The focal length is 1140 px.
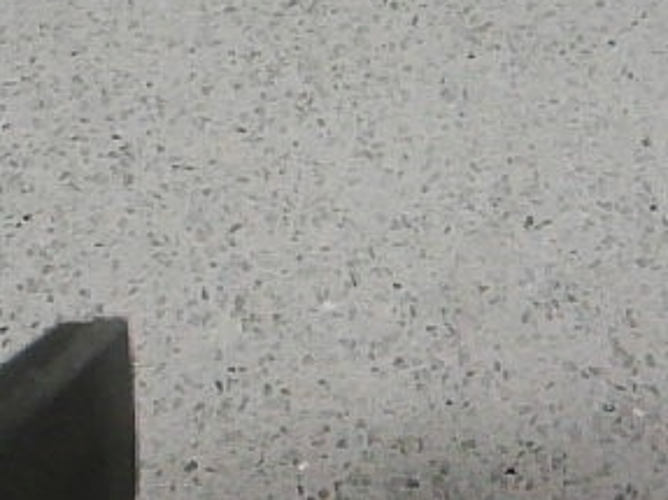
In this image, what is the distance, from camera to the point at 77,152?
1.038ft

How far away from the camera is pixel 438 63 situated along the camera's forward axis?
320 millimetres

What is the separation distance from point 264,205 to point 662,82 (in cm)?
11.6

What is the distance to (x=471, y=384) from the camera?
0.932ft

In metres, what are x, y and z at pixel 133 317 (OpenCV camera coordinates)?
(-0.050, 0.016, 0.297)

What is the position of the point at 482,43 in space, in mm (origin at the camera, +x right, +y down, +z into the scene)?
(42, -59, 321)

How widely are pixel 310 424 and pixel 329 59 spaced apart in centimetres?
10.4

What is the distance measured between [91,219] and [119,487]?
0.663 ft

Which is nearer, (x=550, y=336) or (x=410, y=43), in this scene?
(x=550, y=336)

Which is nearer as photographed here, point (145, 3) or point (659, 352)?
point (659, 352)

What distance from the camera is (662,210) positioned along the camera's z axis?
0.976ft

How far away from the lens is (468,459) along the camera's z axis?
277 millimetres

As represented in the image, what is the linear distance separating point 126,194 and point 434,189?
82 millimetres

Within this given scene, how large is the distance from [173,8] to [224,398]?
0.117 metres

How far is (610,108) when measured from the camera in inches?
12.21

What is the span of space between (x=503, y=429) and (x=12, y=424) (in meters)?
0.200

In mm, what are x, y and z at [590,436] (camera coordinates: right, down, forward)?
(62, 45, 277)

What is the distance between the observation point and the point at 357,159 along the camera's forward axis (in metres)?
0.310

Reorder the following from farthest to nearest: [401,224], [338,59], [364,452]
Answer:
[338,59], [401,224], [364,452]

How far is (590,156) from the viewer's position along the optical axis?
30.5cm

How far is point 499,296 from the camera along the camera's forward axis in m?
0.292

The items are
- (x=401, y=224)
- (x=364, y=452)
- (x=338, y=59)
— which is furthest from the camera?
(x=338, y=59)

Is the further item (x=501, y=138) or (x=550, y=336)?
(x=501, y=138)
